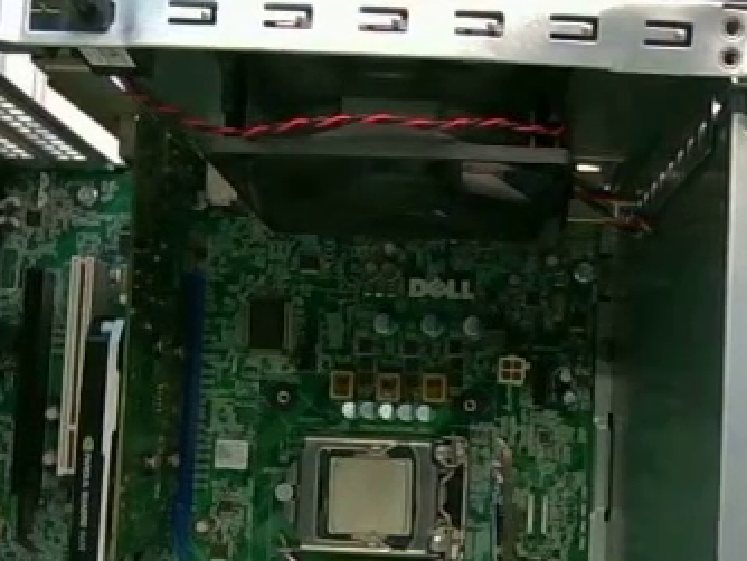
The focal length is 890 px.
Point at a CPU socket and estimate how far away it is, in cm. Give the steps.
Location: (379, 499)
Edge pixels: (297, 505), (464, 508)
Span in the image = sqrt((464 - 297)^2 + (508 - 505)^2) = 167 px
True span ≈ 6.6 cm
Distance from the camera = focal length * true span / span in the image = 890 * 6.6 / 167 = 35.2 cm
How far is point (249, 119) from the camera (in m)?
0.22
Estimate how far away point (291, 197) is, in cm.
26.3
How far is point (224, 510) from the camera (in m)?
0.35
